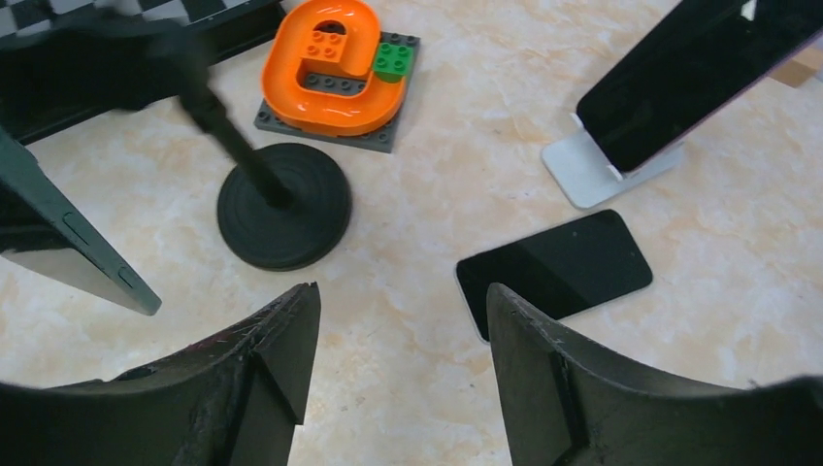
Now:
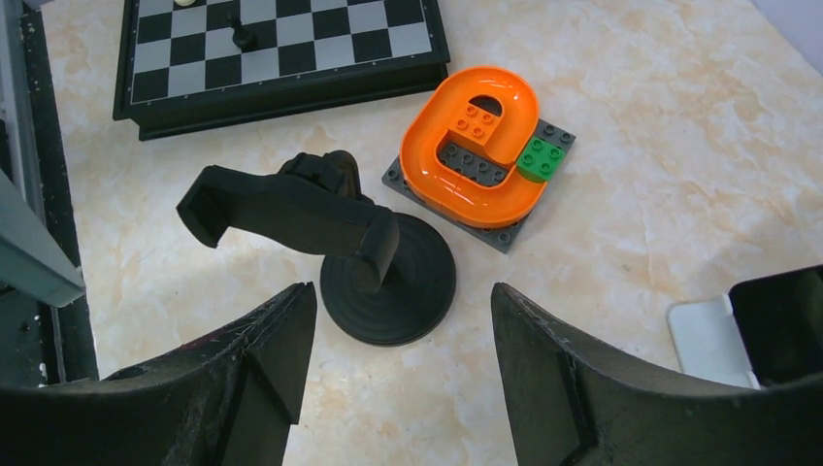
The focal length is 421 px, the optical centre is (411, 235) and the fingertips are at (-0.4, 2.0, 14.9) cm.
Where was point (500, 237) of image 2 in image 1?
[379, 137]
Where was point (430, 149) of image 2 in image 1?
[290, 80]
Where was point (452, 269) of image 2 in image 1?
[345, 182]
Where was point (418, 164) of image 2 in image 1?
[284, 95]
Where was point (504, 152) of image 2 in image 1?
[358, 64]
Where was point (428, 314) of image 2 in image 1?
[334, 223]
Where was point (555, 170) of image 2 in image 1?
[409, 67]
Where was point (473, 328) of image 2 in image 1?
[381, 224]
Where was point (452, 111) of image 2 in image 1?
[301, 42]
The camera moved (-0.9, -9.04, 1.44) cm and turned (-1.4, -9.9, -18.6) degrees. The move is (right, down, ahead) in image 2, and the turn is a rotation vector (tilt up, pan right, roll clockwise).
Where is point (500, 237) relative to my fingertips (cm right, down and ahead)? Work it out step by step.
In image 1: (379, 137)
Lens distortion: small
Corrected for the turn = (379, 137) rotated by (1.4, 9.9, 18.6) degrees = (486, 132)
Parallax in y = 132 - 237 = -105 px
Pixels from centre = 132 - 235 = -103 px
Depth = (focal length × move down - pixels from centre × move ahead) / parallax = (421 × (-9.04) - (-103) × 1.44) / (-105) = (-3805.84 - (-148.32)) / (-105) = -3657.52 / (-105) = 34.8 cm
Right of the camera = (x - centre x) × depth / focal length = (500 - 411) × 34.8 / 421 = 7.4 cm
Down from the camera = (y - centre y) × depth / focal length = (237 - 235) × 34.8 / 421 = 0.2 cm
Offset = (right, down, depth) - fingertips = (7.4, 0.2, 34.8) - (-0.4, 2.0, 14.9) = (7.8, -1.8, 19.9) cm
Would closing now pinch that exact spot? no
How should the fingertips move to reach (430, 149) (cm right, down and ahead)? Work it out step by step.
In image 1: (290, 80)
Lens distortion: small
Corrected for the turn = (290, 80) rotated by (1.4, 9.9, 18.6) degrees = (420, 54)
Parallax in y = 54 - 149 = -95 px
Pixels from centre = 54 - 235 = -181 px
Depth = (focal length × move down - pixels from centre × move ahead) / parallax = (421 × (-9.04) - (-181) × 1.44) / (-95) = (-3805.84 - (-260.64)) / (-95) = -3545.2 / (-95) = 37.3 cm
Right of the camera = (x - centre x) × depth / focal length = (430 - 411) × 37.3 / 421 = 1.7 cm
Down from the camera = (y - centre y) × depth / focal length = (149 - 235) × 37.3 / 421 = -7.6 cm
Offset = (right, down, depth) - fingertips = (1.7, -7.6, 37.3) - (-0.4, 2.0, 14.9) = (2.1, -9.6, 22.4) cm
Would closing now pinch that exact spot? no
